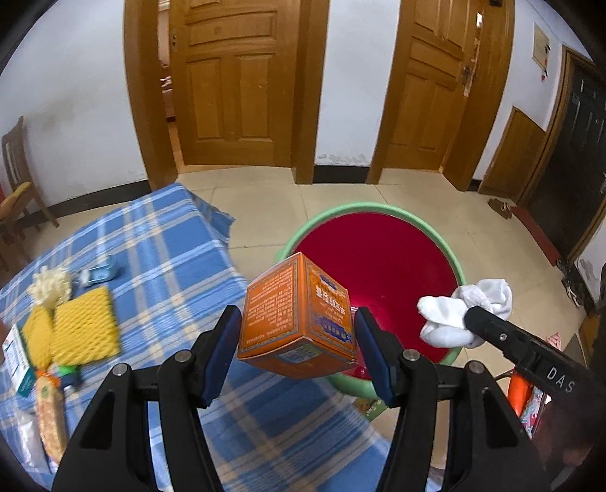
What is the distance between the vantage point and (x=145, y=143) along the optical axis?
3.147 ft

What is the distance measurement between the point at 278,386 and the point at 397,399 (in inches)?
4.52

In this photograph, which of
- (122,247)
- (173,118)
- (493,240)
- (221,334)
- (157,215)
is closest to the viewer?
(221,334)

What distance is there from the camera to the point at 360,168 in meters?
1.33

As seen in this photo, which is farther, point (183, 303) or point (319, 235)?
point (319, 235)

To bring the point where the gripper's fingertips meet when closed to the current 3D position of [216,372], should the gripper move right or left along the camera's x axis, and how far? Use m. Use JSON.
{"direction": "left", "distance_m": 0.032}

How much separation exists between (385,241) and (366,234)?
34 mm

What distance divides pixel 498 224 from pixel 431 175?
0.70 meters

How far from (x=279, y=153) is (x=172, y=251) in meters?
1.33

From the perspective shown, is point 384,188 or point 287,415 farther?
point 384,188

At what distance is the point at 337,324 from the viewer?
4.16 inches

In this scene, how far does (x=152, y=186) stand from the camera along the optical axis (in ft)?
3.83

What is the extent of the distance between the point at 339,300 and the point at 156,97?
143.0cm

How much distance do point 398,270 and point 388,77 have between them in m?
1.12

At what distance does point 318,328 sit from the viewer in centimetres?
9.3

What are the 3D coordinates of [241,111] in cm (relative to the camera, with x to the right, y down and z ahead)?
(-35.8, -84.9, 121.0)

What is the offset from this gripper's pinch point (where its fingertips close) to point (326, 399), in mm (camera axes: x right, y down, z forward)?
(19, 76, 17)

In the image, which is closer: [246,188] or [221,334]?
[221,334]

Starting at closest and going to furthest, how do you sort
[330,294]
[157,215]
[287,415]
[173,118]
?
1. [330,294]
2. [287,415]
3. [157,215]
4. [173,118]

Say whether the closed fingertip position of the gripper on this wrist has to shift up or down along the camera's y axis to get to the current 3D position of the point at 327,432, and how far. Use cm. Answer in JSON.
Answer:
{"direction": "down", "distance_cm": 9.6}

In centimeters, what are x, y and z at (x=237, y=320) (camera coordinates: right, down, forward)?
(-3.1, 3.4, 10.8)

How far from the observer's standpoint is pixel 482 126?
1127 millimetres

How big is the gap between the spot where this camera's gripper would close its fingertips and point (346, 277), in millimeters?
300

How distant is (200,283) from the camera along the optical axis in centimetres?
20.9

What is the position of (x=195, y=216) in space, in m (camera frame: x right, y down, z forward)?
(-0.135, -0.044, 0.278)

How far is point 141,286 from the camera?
200mm

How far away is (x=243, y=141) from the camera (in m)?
1.35
